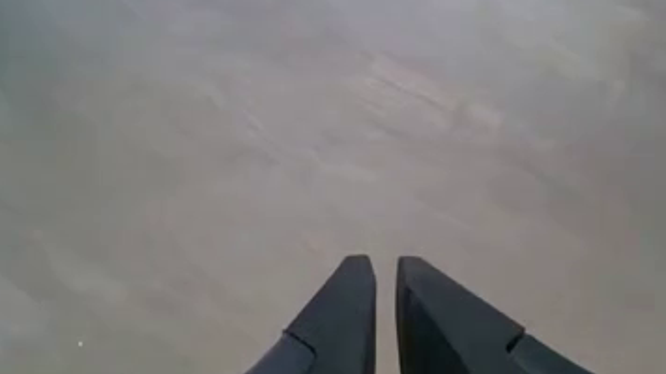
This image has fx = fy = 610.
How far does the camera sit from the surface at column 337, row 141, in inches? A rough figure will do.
roughly 7 inches
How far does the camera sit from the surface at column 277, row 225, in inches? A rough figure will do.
roughly 8 inches
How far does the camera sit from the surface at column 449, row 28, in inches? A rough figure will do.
roughly 6 inches
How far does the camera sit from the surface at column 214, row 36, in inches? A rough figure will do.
roughly 8 inches
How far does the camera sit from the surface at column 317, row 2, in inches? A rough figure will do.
roughly 7 inches
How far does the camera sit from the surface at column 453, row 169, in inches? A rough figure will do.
roughly 7 inches
